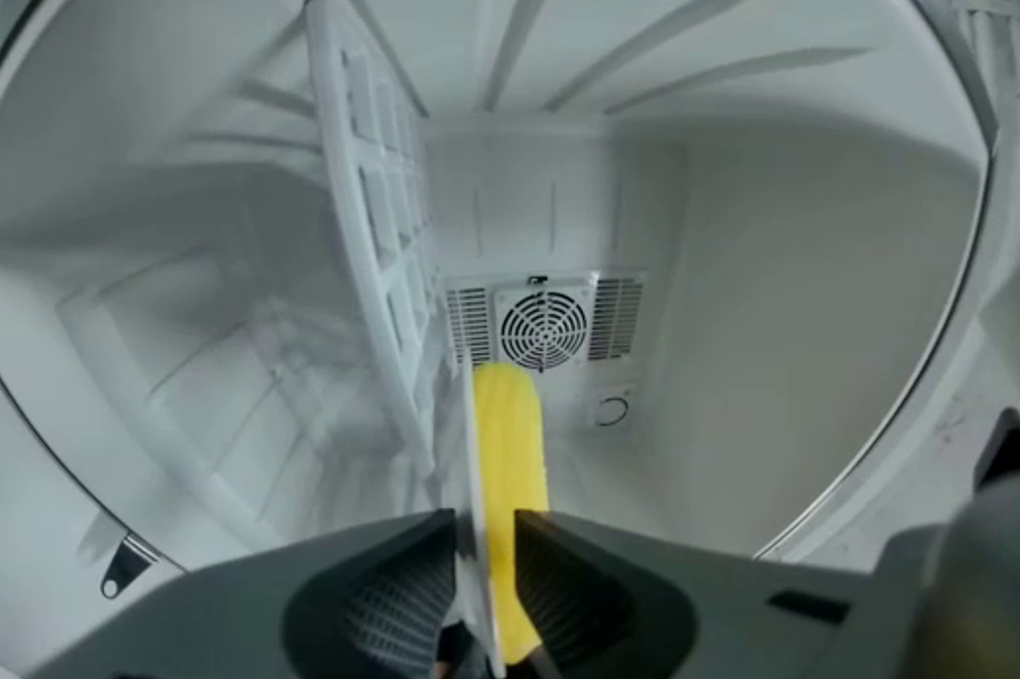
From the viewpoint of this photo, the fan grille is 10 in away.
The physical width of the fan grille comes out to 3 in.
